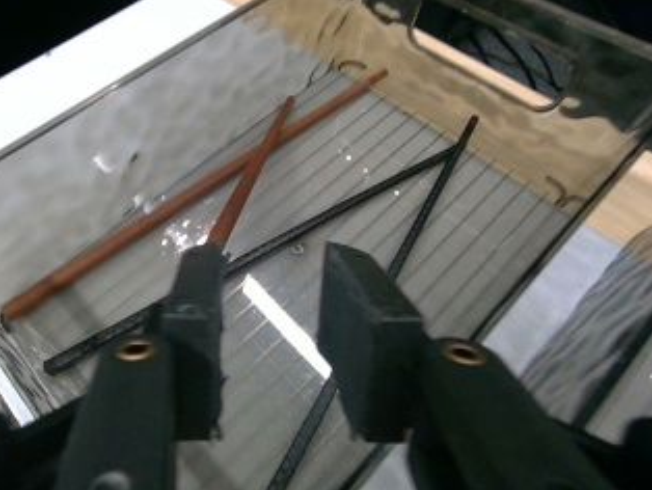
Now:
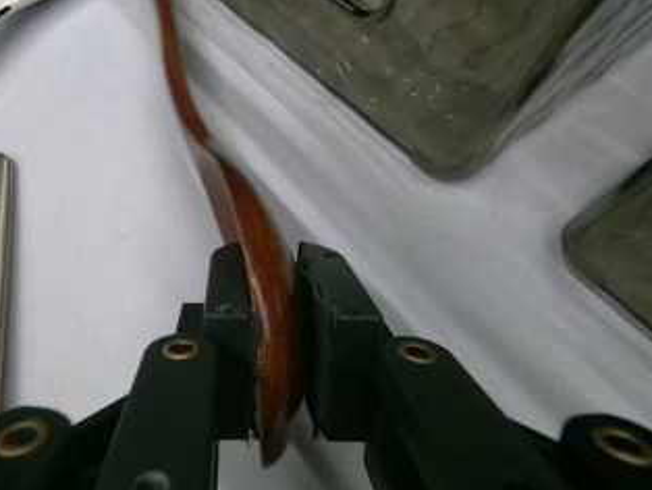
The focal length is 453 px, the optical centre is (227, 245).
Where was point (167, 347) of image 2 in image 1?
on the gripper
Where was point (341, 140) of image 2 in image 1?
out of view
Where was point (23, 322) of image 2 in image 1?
out of view
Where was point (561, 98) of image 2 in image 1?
out of view
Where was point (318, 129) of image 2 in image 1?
out of view
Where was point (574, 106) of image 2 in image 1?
out of view
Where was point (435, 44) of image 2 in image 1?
out of view
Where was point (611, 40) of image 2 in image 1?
out of view
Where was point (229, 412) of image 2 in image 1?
on the gripper
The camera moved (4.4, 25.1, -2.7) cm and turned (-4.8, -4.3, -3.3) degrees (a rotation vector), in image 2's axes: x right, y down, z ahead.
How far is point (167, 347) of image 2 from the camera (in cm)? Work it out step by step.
Same point in image 1: it moves with the camera, so can't triangulate
Depth by eye ≈ 6.8 cm
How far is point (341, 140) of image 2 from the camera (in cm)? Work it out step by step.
Same point in image 1: out of view, so can't triangulate
Depth by eye ≈ 13.2 cm
